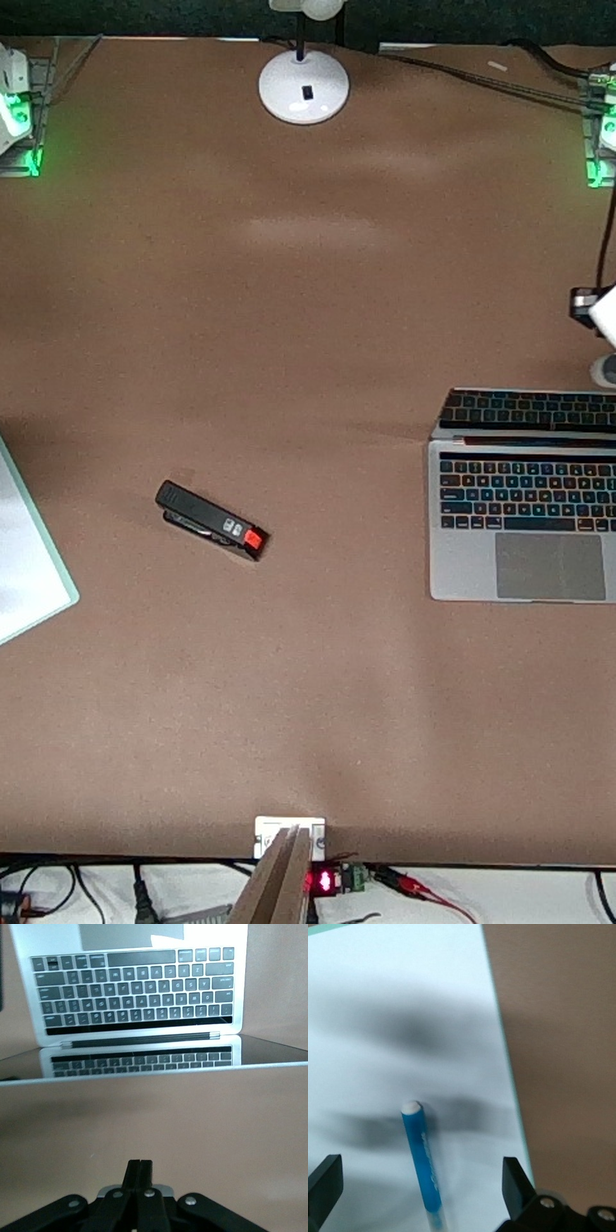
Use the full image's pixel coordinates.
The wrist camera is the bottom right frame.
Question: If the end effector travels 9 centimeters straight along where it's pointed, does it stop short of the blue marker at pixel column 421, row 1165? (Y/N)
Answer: N

